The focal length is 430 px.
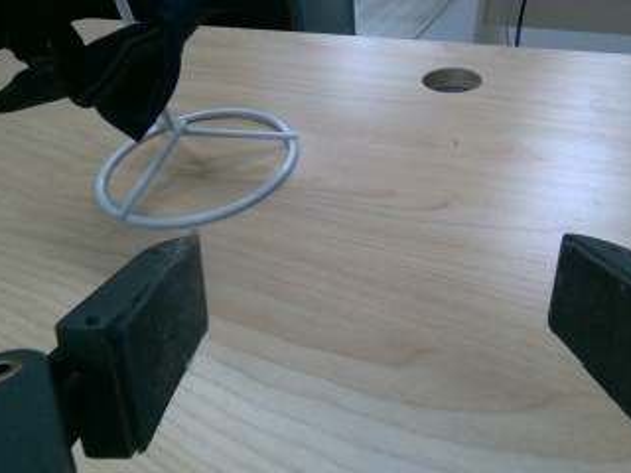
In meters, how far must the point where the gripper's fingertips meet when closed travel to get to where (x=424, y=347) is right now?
0.085

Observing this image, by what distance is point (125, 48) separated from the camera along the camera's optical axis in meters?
0.194

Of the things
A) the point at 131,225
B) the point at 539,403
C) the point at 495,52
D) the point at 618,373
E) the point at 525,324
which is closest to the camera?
the point at 618,373

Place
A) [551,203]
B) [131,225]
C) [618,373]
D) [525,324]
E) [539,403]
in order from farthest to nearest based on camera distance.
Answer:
[131,225] → [551,203] → [525,324] → [539,403] → [618,373]

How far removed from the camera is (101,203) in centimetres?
27.8

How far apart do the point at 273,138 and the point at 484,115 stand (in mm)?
155

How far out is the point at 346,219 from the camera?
0.798 feet

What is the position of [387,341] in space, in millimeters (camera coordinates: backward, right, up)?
(-184, 31, -46)

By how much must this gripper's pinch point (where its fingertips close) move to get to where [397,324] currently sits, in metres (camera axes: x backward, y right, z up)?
(-0.078, 0.020, -0.033)

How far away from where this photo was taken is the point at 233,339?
19.5 cm

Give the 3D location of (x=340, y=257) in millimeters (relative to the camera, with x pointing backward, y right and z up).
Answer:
(-223, 13, -11)

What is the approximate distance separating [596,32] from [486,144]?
128.1cm

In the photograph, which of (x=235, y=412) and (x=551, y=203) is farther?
(x=551, y=203)

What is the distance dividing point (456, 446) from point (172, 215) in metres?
0.200

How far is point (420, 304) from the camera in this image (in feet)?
0.640

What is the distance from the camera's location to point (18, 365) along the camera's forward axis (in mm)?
63

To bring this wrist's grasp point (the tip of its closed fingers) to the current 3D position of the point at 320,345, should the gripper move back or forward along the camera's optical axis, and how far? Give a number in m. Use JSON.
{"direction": "forward", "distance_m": 0.075}

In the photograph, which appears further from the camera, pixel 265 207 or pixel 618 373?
pixel 265 207

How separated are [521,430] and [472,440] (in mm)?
19

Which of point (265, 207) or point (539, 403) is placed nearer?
point (539, 403)

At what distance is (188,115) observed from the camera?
350mm

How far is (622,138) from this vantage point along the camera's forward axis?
26.7 cm

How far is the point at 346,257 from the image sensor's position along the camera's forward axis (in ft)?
0.729

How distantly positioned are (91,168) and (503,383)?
30.1 centimetres

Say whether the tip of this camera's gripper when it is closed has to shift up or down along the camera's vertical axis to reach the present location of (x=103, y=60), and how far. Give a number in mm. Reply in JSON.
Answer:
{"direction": "up", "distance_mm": 85}

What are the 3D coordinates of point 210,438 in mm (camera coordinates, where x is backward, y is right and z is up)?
(-165, -40, -77)

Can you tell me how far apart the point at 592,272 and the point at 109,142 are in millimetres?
349
